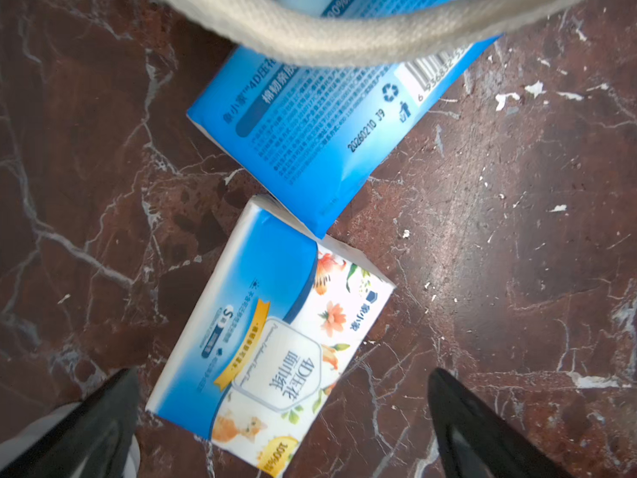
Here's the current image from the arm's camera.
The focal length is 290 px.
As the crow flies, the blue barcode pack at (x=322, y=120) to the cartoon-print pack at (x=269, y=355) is 117 millimetres.
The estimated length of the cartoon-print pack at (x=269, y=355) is 129 millimetres.
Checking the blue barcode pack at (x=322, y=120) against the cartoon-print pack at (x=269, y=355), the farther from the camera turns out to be the cartoon-print pack.
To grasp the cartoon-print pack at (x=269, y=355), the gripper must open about 86 millimetres.
